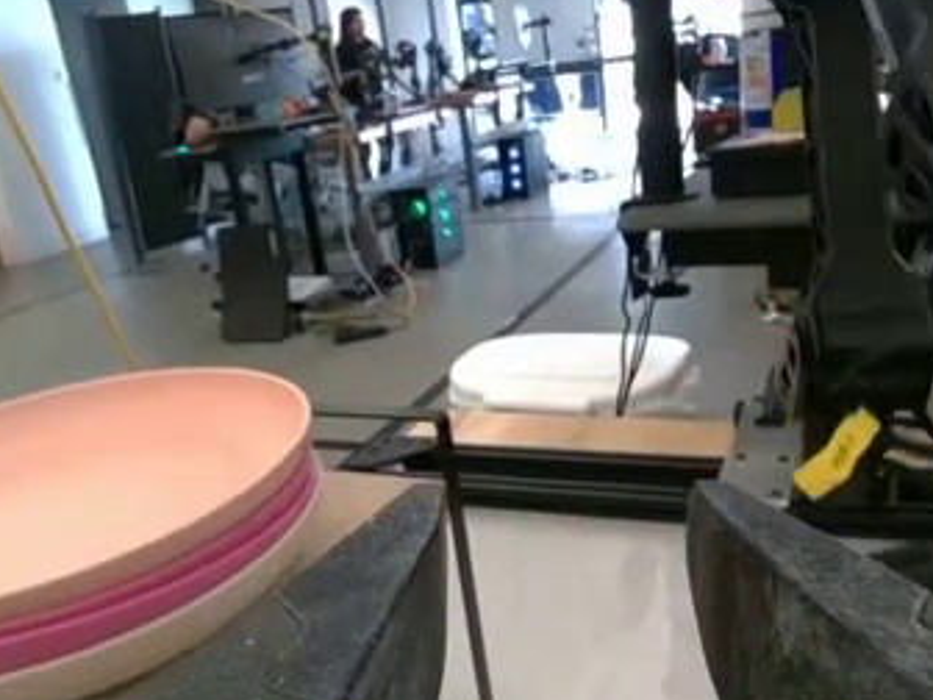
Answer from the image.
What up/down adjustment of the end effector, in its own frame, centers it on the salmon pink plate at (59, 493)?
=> Down 113 millimeters.
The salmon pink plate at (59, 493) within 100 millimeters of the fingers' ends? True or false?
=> False.
